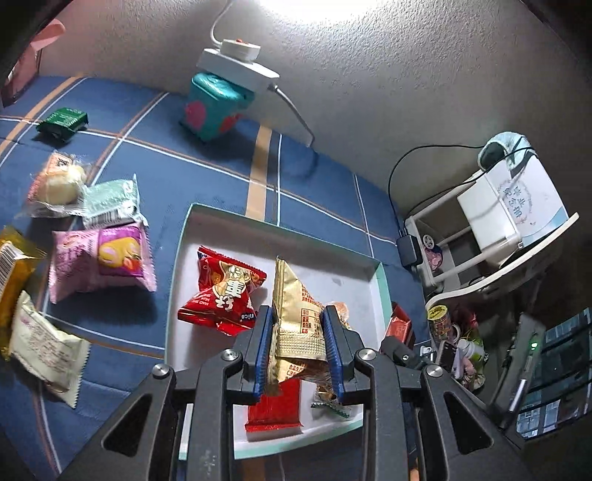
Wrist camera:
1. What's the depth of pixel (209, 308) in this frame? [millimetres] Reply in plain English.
Depth: 161 millimetres.
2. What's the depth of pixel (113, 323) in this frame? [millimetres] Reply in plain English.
Depth: 143 millimetres.
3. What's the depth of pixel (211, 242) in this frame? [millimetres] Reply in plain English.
Depth: 230 millimetres.
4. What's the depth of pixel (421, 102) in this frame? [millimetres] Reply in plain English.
Depth: 326 millimetres.
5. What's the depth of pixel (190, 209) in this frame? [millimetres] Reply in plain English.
Depth: 201 millimetres.
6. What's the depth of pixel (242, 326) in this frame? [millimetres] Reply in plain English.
Depth: 173 millimetres.
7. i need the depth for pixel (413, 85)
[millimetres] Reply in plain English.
296 millimetres.
